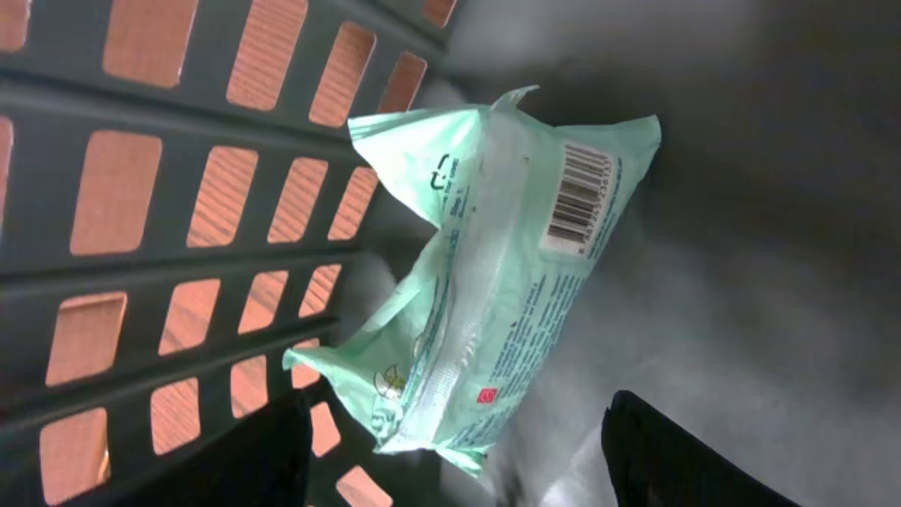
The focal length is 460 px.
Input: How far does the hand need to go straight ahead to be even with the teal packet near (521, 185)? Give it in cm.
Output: Roughly 3.6 cm.
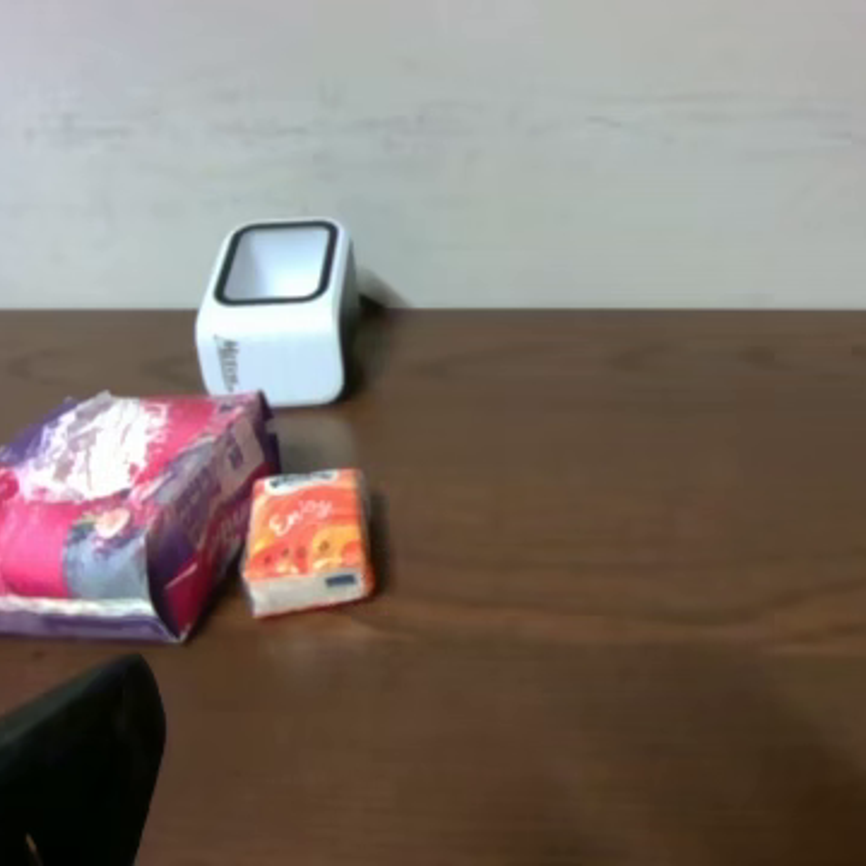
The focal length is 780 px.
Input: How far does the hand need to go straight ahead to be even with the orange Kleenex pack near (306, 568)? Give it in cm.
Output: Roughly 19.7 cm.
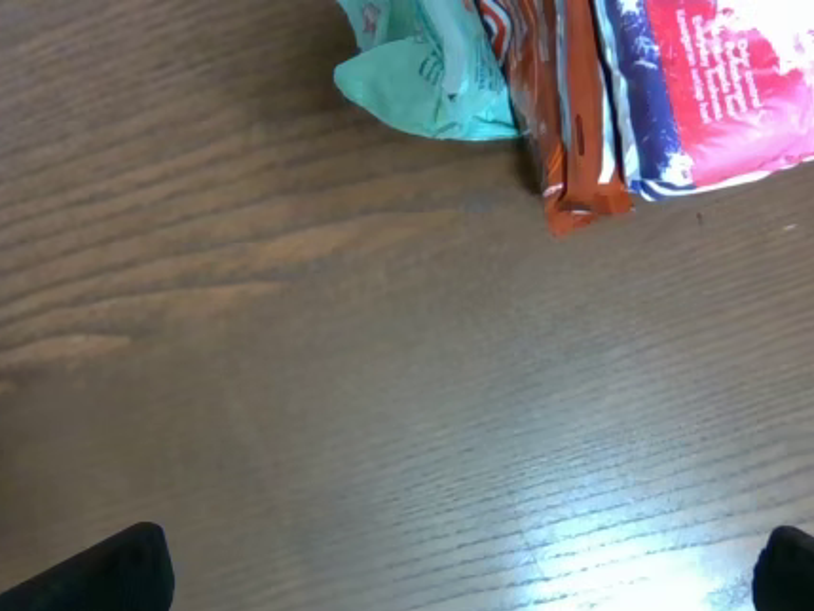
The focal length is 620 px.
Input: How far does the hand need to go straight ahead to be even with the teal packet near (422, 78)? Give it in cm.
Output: Roughly 17.3 cm.
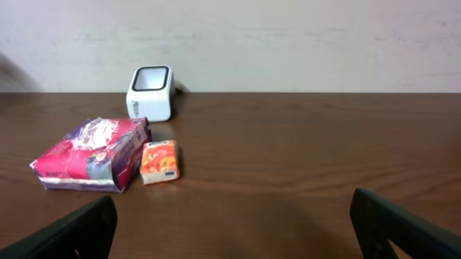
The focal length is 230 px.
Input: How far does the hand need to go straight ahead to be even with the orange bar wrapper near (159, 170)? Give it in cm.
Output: Roughly 19.7 cm.
